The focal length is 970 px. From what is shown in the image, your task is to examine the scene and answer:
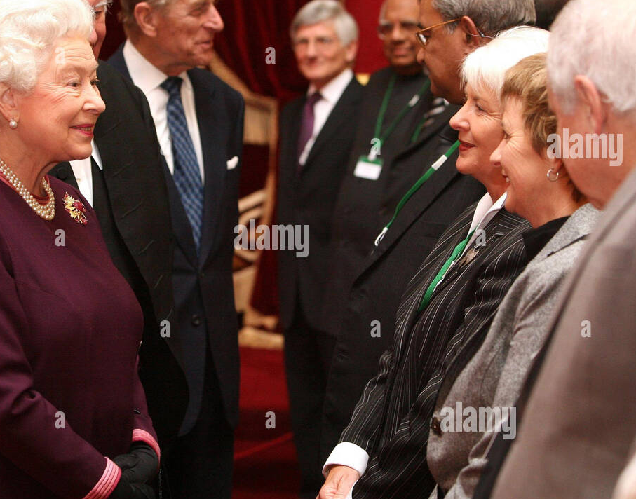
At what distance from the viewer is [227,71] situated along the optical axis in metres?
6.19

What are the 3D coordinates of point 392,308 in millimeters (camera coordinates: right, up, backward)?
(208, -165, -2725)

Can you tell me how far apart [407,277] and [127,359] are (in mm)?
929

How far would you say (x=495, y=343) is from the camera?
1589 millimetres

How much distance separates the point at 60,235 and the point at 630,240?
4.00ft

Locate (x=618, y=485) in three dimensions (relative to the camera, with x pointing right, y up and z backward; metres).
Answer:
(0.30, -0.24, -0.99)

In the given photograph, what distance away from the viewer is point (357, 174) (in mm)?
4032

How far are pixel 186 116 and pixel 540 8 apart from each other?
1.11 metres

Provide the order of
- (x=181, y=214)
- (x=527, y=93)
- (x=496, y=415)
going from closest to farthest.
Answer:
1. (x=496, y=415)
2. (x=527, y=93)
3. (x=181, y=214)

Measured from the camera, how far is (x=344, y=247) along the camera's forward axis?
3.98 meters

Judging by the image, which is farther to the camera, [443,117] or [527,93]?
[443,117]

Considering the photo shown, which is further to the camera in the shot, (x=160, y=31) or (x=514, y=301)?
(x=160, y=31)

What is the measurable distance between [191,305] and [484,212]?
1.12 metres

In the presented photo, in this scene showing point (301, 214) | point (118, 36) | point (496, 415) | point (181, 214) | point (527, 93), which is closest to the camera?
point (496, 415)

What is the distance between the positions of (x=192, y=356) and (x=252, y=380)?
303 centimetres

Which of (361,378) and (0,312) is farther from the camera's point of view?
(361,378)

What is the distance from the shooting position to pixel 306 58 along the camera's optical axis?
4834 millimetres

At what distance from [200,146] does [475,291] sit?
140 cm

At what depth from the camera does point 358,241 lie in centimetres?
392

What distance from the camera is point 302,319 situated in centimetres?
425

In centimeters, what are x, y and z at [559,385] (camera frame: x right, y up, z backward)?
(25, -14, -99)

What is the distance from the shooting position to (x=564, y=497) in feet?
3.35

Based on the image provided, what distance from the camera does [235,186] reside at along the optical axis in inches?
122
